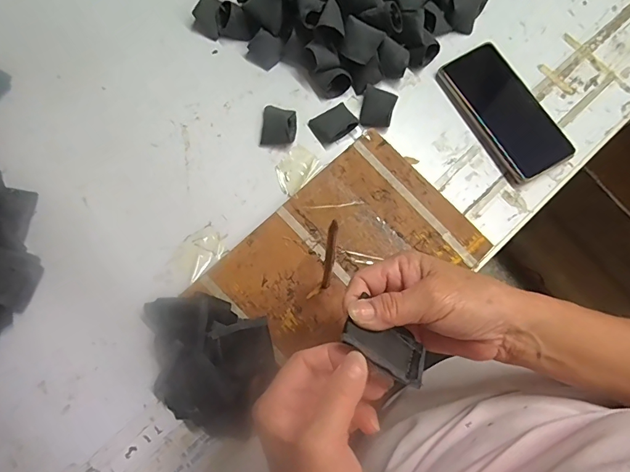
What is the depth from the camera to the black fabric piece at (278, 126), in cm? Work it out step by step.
Opposite edges: (272, 105), (272, 147)
Actual size across the view ≈ 4.5 cm
Size in pixels = 147 - 105 = 42 px
Focal length ≈ 420 px
Distance = focal length * actual size / size in pixels = 420 * 4.5 / 42 = 45.0 cm
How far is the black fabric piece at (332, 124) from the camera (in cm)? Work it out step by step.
Opposite edges: (314, 135), (352, 113)
Actual size across the view ≈ 4.7 cm
Size in pixels = sqrt((352 - 314)^2 + (135 - 113)^2) = 44 px
Distance = focal length * actual size / size in pixels = 420 * 4.7 / 44 = 44.9 cm
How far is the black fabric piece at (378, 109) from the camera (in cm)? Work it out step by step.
Opposite edges: (381, 89), (369, 127)
Actual size across the view ≈ 4.4 cm
Size in pixels = sqrt((381 - 369)^2 + (127 - 89)^2) = 40 px
Distance = focal length * actual size / size in pixels = 420 * 4.4 / 40 = 46.2 cm
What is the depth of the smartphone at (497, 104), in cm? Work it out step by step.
Opposite edges: (458, 57), (547, 170)
Actual size across the view ≈ 16.1 cm
Size in pixels = sqrt((547 - 458)^2 + (170 - 57)^2) = 144 px
Distance = focal length * actual size / size in pixels = 420 * 16.1 / 144 = 47.0 cm
